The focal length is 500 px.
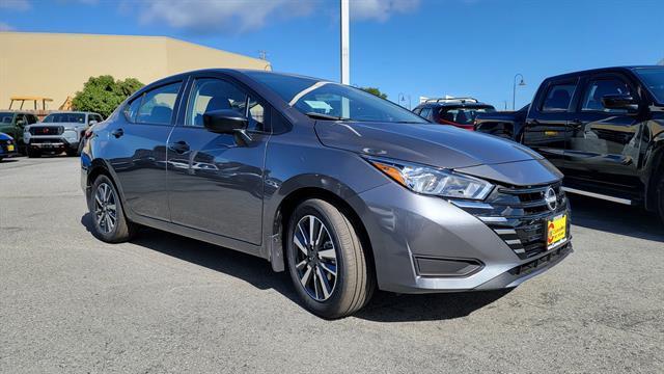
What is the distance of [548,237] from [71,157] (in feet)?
67.0

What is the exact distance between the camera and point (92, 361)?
8.50 ft

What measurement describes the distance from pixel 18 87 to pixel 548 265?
58797 mm

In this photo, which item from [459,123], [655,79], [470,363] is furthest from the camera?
[459,123]

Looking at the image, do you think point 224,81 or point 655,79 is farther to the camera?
point 655,79

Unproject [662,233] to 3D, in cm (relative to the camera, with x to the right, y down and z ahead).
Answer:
(361, 50, 550)

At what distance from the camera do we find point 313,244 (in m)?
3.12

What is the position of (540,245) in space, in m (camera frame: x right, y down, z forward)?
(1.22, 0.34, 2.96)

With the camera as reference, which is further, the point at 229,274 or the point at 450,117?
the point at 450,117

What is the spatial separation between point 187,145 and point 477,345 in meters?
2.51

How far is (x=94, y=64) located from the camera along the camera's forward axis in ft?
170

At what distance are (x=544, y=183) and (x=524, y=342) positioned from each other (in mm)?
943

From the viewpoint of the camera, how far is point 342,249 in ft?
9.48

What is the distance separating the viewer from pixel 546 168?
3312 millimetres

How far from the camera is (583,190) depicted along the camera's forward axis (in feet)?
20.4

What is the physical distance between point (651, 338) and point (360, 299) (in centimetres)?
165

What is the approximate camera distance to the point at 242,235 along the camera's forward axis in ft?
11.6

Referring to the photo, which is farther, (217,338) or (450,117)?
(450,117)

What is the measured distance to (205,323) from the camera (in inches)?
120

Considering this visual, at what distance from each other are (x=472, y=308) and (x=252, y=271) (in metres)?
1.76

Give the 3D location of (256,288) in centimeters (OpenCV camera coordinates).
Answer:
(-55, 74, 370)

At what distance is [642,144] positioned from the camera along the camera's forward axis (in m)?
5.40

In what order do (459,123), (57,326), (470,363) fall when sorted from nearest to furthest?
(470,363) → (57,326) → (459,123)
